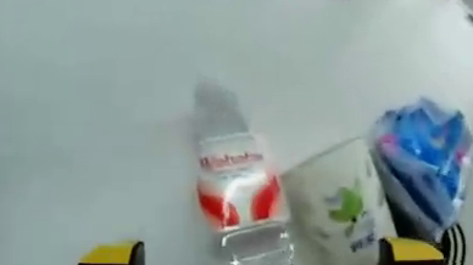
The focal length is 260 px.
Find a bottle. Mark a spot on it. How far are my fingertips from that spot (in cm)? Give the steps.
Where the fingertips would meet: at (248, 233), depth ≈ 12.4 cm
Bottle: at (241, 196), depth ≈ 13.4 cm
Forward = object depth − fingertip depth = 13.4 − 12.4 = 1.0 cm
Right of the fingertips ≈ -0.4 cm
Down from the fingertips ≈ -1.7 cm
Straight-line distance = √(forward² + right² + down²) = √(1.0² + (-0.4)² + (-1.7)²) = 2.0 cm
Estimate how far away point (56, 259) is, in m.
0.129
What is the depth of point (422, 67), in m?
0.384
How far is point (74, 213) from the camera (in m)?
0.151
